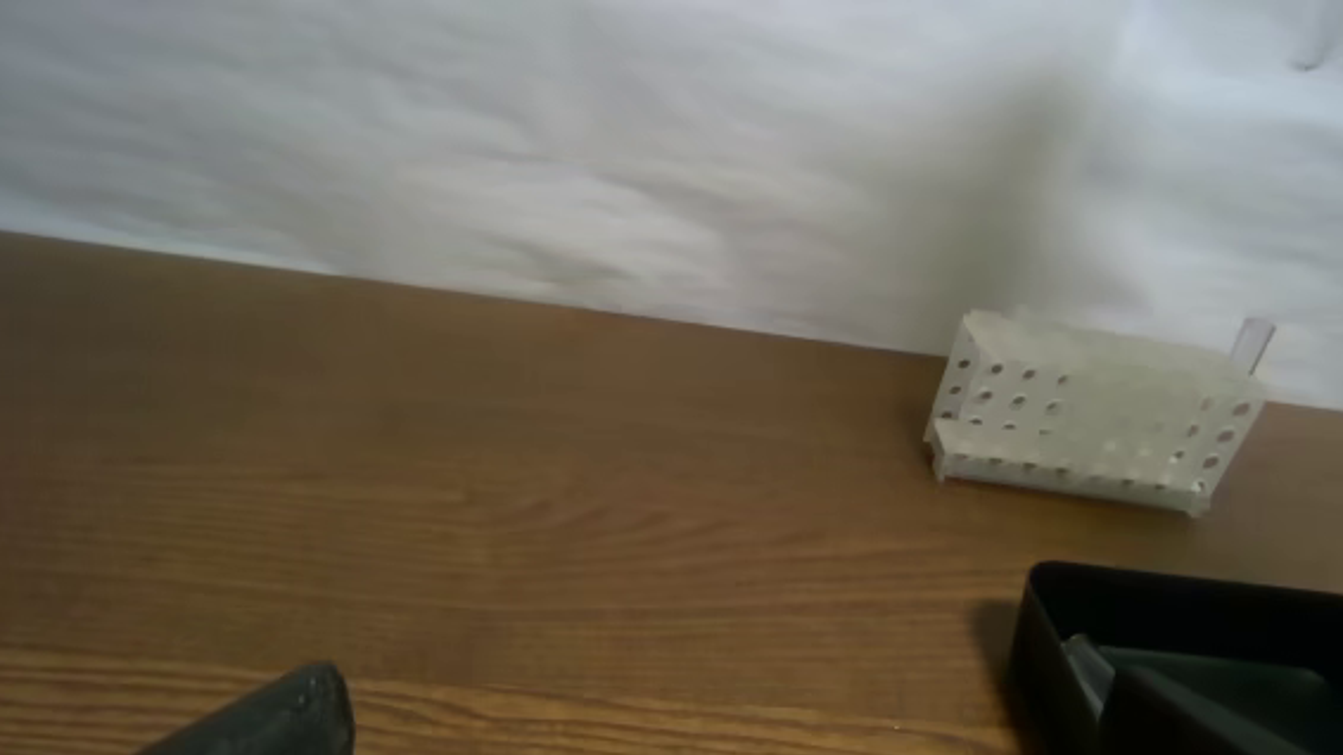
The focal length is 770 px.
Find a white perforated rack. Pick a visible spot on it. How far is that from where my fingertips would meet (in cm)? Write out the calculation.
Where the fingertips would meet: pixel (722, 713), depth ≈ 9.7 cm
White perforated rack: pixel (1090, 411), depth ≈ 47.1 cm
Forward = object depth - fingertip depth = 47.1 - 9.7 = 37.4 cm
Right of the fingertips ≈ 22.6 cm
Down from the fingertips ≈ -4.7 cm
Total distance = √(forward² + right² + down²) = √(37.4² + 22.6² + (-4.7)²) = 44.0 cm
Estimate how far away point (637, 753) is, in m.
0.285
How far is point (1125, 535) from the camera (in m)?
0.461
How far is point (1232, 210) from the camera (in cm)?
59.2
